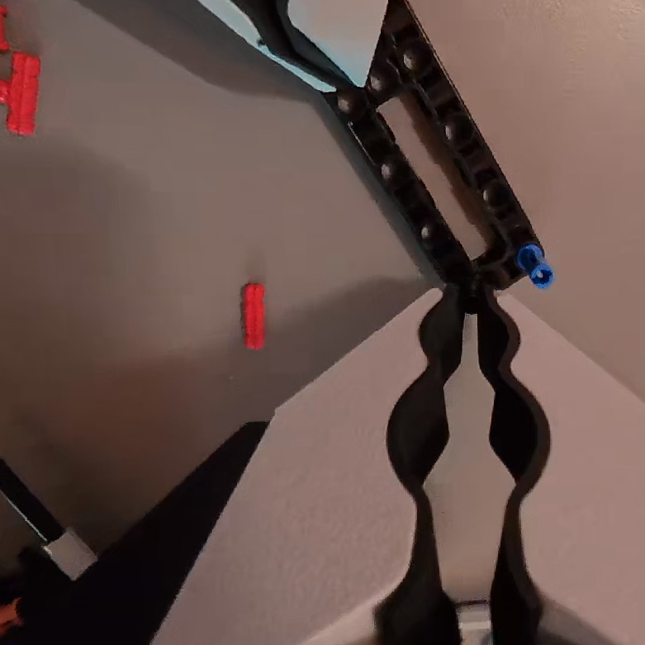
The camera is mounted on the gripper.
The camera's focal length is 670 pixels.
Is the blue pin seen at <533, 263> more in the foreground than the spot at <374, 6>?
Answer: No
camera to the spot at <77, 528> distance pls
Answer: Roughly 19.6 cm.
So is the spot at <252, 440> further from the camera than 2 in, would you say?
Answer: Yes
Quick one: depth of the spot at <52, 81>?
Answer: It's about 15.5 cm away.
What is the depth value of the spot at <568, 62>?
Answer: Roughly 13.9 cm from the viewpoint.
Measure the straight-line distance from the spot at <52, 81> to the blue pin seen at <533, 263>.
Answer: I get 10.7 cm.
